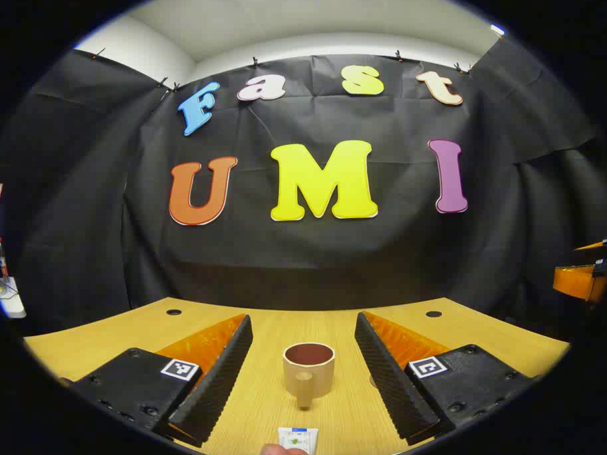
Tell which is farther away: the spot at pixel (399, 311) or the spot at pixel (409, 126).
the spot at pixel (409, 126)
Tell which is farther away: the spot at pixel (352, 355) or the spot at pixel (226, 117).
the spot at pixel (226, 117)
Tell which is farther away: the spot at pixel (260, 363) or the spot at pixel (282, 211).
the spot at pixel (282, 211)
How far is the spot at pixel (275, 281) from where the picture was taken in cm?
67.5 cm
How far is it from the spot at pixel (275, 281) over to the spot at pixel (352, 355) in cm?
38.5 cm
Find the real distance, not the image one, between the spot at pixel (409, 126) and the spot at pixel (282, 211). In cm, please.
63.8 cm
The spot at pixel (226, 117) is how far from the spot at pixel (399, 311) in cm?
105.8 cm
